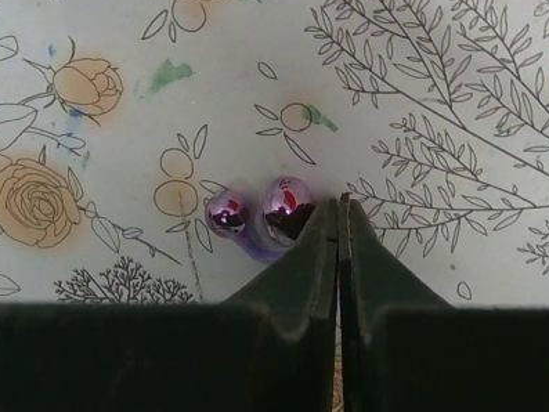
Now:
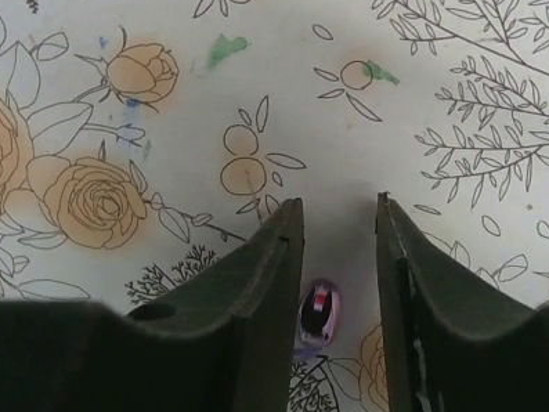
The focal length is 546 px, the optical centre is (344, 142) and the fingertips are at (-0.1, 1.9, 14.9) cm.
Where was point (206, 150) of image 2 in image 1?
[143, 168]
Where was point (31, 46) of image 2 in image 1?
out of view
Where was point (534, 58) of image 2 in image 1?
[475, 124]
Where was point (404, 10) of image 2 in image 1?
[350, 59]
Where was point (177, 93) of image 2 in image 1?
[120, 110]
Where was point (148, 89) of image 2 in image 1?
[92, 102]
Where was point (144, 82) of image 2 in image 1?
[88, 95]
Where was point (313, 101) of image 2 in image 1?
[250, 136]
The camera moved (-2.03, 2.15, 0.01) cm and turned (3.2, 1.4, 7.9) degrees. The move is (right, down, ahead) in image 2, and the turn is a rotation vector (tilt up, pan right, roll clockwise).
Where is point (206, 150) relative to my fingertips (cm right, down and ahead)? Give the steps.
In image 1: (143, 168)
Lens distortion: small
Corrected for the turn = (143, 168) rotated by (-3.2, -1.4, -7.9) degrees = (134, 228)
Shift in y = 228 − 150 = 78 px
Pixels from centre = 228 − 142 = 86 px
Depth = (focal length × move down − pixels from centre × move ahead) ÷ shift = (546 × 2.15 − 86 × 0.01) ÷ 78 = (1173.9 − 0.86) ÷ 78 = 1173.04 ÷ 78 = 15.0 cm
Right of the camera = (x − centre x) × depth ÷ focal length = (206 − 344) × 15.0 ÷ 546 = -3.8 cm
Down from the camera = (y − centre y) × depth ÷ focal length = (150 − 142) × 15.0 ÷ 546 = 0.2 cm
From the fingertips = (right, down, depth) − fingertips = (-3.8, 0.2, 15.0) − (-0.1, 1.9, 14.9) = (-3.7, -1.7, 0.1) cm
If I closed now, would that point be between the fingertips? maybe
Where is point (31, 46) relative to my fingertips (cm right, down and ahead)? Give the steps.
In image 1: out of view, so can't triangulate
Depth ≈ 14.5 cm
Right of the camera = (x − centre x) × depth ÷ focal length = (31 − 344) × 14.5 ÷ 546 = -8.3 cm
Down from the camera = (y − centre y) × depth ÷ focal length = (46 − 142) × 14.5 ÷ 546 = -2.5 cm
From the fingertips = (right, down, depth) − fingertips = (-8.3, -2.5, 14.5) − (-0.1, 1.9, 14.9) = (-8.2, -4.4, -0.4) cm
If I closed now, would that point be between the fingertips? no
